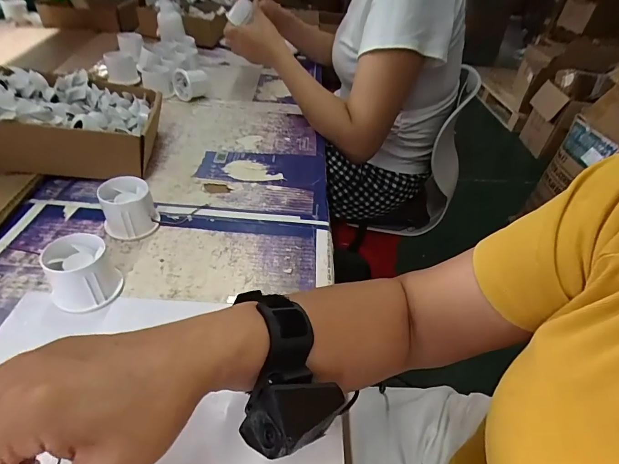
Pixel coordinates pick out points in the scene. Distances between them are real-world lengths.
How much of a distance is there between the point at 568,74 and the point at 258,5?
2.158m

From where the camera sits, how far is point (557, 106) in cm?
209.3

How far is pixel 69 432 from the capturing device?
146mm

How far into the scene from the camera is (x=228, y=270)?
15.12 inches

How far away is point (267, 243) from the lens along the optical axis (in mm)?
420

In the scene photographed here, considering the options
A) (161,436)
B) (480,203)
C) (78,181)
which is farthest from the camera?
(480,203)

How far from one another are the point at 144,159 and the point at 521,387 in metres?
0.488

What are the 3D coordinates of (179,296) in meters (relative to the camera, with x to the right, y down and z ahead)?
(-0.127, 0.063, 0.353)

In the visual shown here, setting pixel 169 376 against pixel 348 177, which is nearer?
pixel 169 376

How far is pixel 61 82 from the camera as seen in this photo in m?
0.527

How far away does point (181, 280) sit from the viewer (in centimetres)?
36.7

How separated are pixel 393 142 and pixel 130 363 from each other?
0.666 metres

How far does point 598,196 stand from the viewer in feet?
0.702

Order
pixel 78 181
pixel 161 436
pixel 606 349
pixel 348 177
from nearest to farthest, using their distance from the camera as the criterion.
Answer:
1. pixel 161 436
2. pixel 606 349
3. pixel 78 181
4. pixel 348 177

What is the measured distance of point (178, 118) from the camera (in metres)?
0.637

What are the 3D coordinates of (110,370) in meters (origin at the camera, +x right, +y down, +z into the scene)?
(-0.088, 0.062, 0.159)

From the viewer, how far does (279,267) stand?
39.4cm

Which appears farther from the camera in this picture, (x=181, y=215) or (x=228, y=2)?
(x=228, y=2)

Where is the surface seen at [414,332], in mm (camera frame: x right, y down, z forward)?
(85, 82, 291)

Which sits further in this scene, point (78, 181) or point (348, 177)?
point (348, 177)

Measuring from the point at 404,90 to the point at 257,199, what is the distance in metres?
0.380

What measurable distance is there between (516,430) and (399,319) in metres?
0.105

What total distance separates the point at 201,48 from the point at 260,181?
1.992 feet
